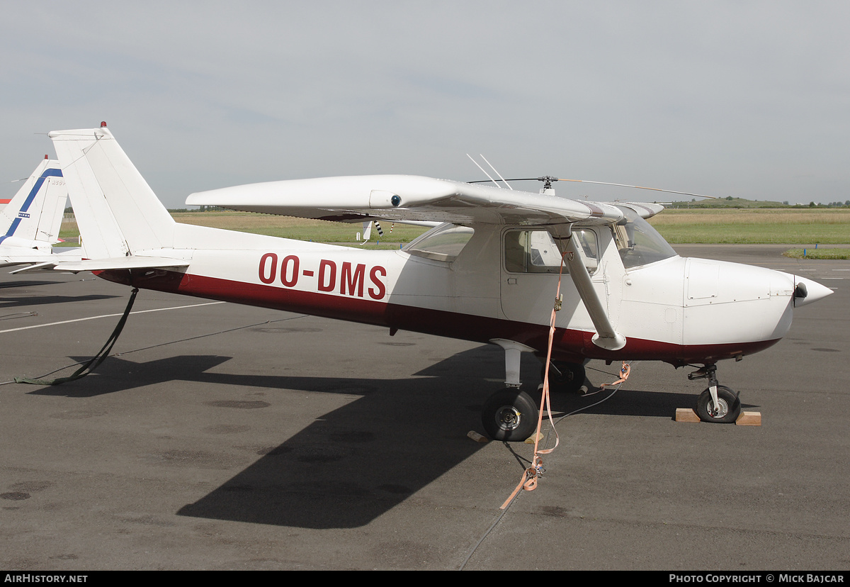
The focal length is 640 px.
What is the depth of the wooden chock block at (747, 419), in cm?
677.0
